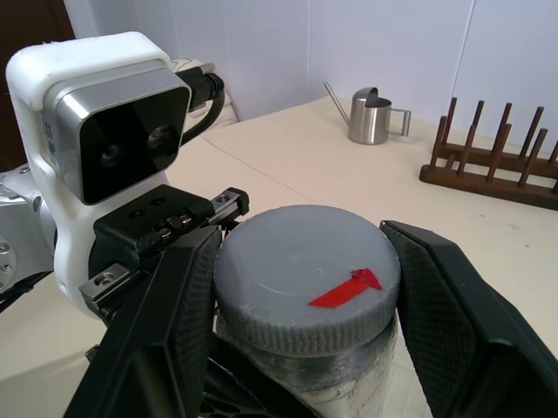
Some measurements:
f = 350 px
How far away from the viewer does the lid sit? 83 millimeters
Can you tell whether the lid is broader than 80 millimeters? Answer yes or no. no
